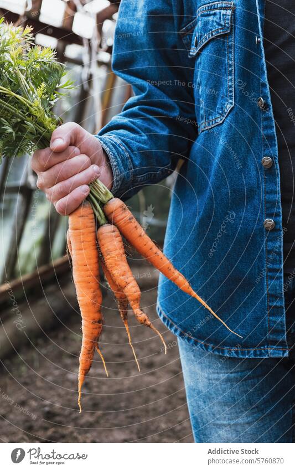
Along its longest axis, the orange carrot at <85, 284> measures 259 mm.
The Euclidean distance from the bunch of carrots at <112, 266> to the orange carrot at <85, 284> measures 44 mm.
